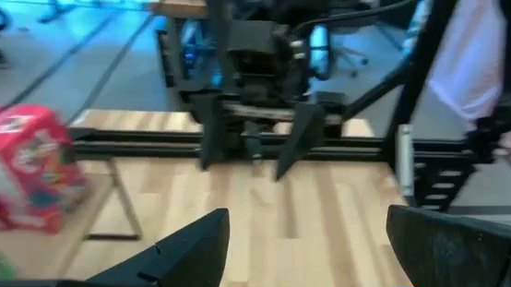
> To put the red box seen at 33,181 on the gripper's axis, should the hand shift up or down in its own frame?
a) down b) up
a)
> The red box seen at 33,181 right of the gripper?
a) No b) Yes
a)
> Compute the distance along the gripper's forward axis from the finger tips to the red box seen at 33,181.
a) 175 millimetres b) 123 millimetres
a)
